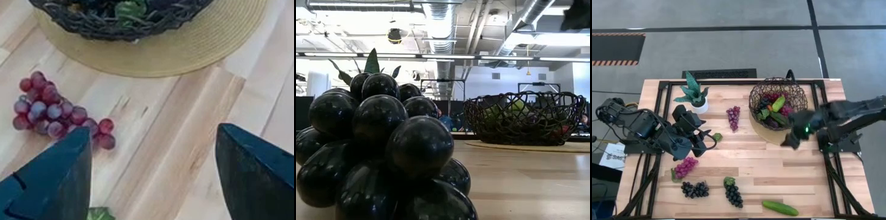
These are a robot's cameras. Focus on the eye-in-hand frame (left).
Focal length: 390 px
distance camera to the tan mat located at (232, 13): 56.3 cm
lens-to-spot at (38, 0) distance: 45.5 cm
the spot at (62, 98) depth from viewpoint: 46.9 cm
